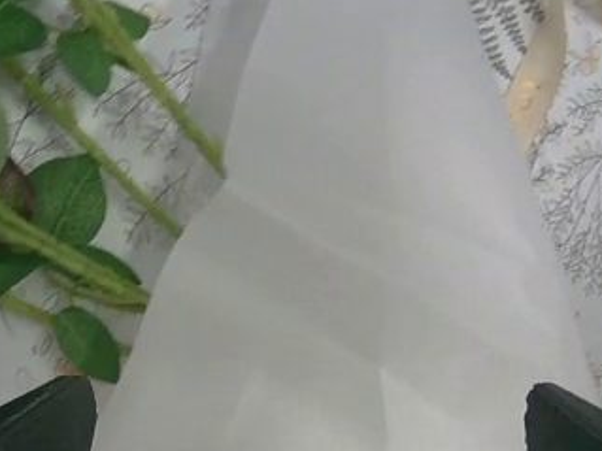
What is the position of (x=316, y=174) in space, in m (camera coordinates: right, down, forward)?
(0.006, -0.019, 0.282)

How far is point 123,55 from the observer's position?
267 mm

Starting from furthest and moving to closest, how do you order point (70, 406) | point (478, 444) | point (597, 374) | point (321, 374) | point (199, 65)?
point (597, 374), point (199, 65), point (478, 444), point (321, 374), point (70, 406)

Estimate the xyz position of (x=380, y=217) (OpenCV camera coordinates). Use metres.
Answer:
(0.030, -0.002, 0.282)

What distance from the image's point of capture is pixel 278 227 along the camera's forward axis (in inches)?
10.45

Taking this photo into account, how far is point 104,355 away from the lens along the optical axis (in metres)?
0.264

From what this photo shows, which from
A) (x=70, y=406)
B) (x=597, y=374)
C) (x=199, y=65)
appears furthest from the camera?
(x=597, y=374)

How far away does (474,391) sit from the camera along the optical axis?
287 millimetres

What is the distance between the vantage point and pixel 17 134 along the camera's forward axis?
27.8cm

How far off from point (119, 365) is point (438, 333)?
12.0cm

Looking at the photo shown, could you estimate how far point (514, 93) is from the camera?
388mm

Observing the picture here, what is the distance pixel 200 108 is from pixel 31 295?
0.330 feet

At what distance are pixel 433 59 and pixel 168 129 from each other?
0.115 meters

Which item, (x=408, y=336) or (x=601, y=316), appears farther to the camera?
(x=601, y=316)

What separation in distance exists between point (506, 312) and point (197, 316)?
0.423ft

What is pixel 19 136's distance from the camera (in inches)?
10.95

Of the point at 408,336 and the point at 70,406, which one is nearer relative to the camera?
the point at 70,406

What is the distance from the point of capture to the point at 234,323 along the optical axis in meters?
0.249

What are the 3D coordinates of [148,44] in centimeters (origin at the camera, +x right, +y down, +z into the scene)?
(-6.0, -7.1, 30.2)

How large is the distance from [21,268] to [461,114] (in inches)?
7.27

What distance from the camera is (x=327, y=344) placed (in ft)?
0.865

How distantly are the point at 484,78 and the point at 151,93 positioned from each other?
14.3 centimetres

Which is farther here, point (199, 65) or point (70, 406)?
point (199, 65)
